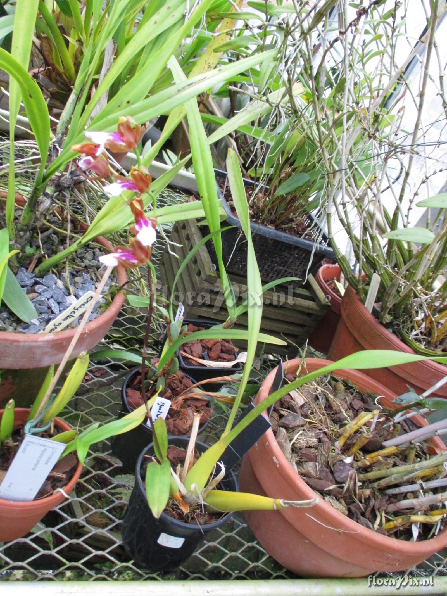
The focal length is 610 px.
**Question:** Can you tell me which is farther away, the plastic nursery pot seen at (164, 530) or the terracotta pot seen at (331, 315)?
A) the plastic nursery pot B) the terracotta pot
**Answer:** B

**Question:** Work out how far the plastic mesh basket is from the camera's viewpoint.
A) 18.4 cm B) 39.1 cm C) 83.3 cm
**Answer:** C

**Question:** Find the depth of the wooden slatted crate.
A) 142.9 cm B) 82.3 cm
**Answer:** B

